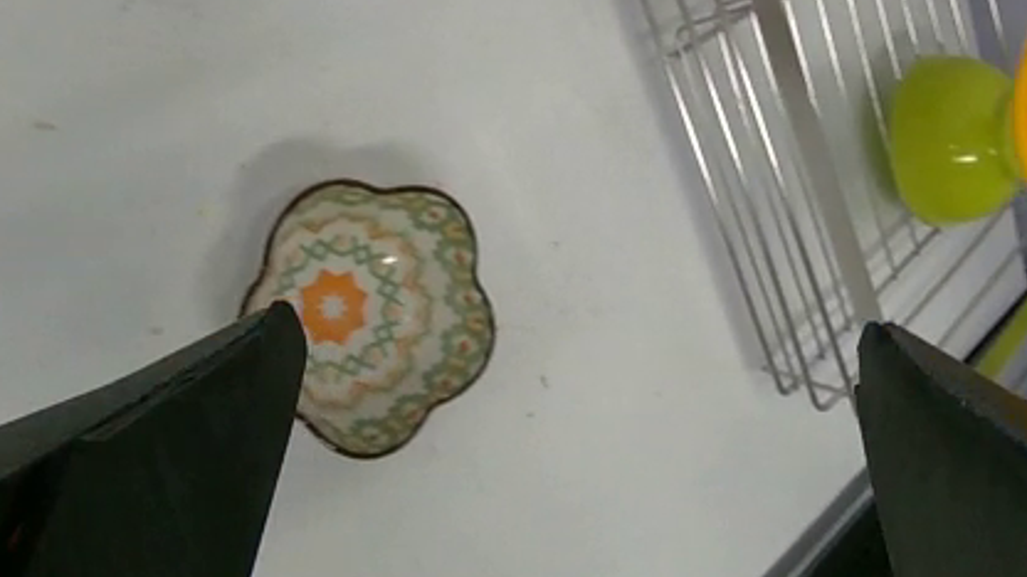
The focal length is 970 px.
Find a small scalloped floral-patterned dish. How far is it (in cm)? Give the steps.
Position in the image: (376, 265)
Opposite edges: (314, 189), (434, 407)
Span in pixels = sqrt((434 - 314)**2 + (407 - 189)**2) = 249 px
Actual span ~ 9.2 cm
Distance from the camera = focal length * actual span / span in pixels = 970 * 9.2 / 249 = 35.8 cm
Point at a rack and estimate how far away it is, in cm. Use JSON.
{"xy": [781, 20], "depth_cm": 38.6}
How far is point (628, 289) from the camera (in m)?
0.473
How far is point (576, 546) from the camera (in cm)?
45.1
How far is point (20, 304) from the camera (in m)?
0.298
